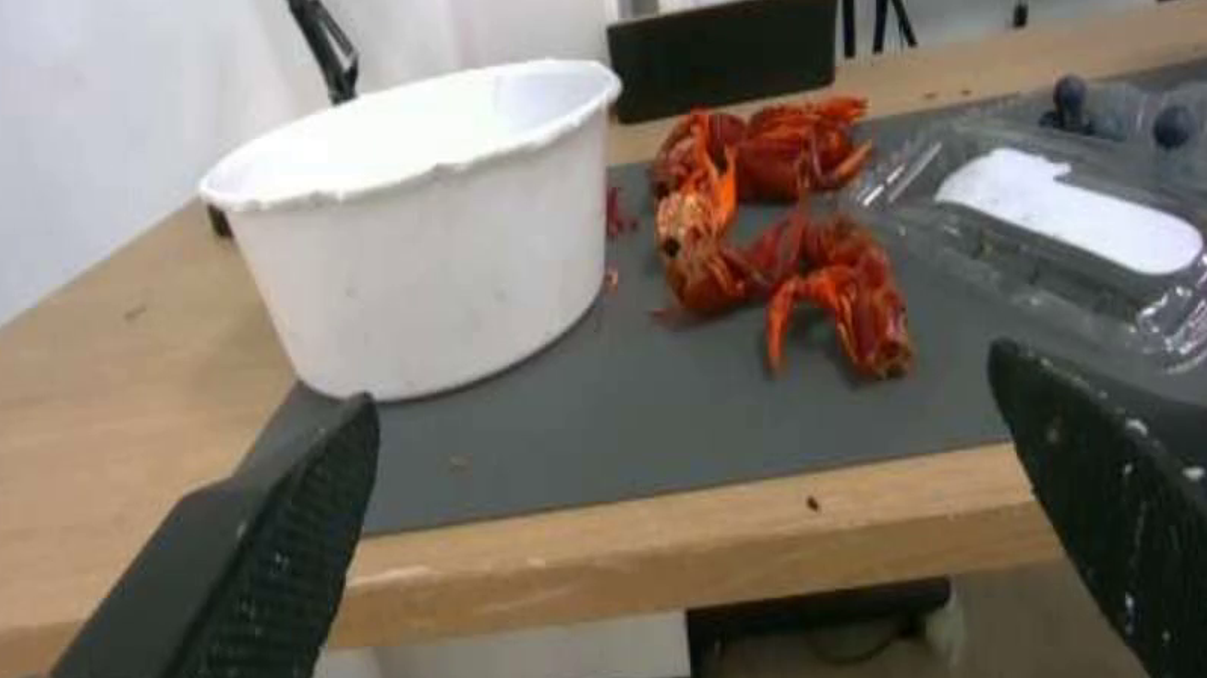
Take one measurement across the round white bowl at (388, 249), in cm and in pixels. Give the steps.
Physical size ≈ 18.3 cm
Edge pixels: (262, 296), (606, 169)
Size in the image = sqrt((606 - 262)^2 + (296 - 169)^2) = 367 px
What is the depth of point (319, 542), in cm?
9.7
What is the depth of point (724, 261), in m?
0.374
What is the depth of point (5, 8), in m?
0.846
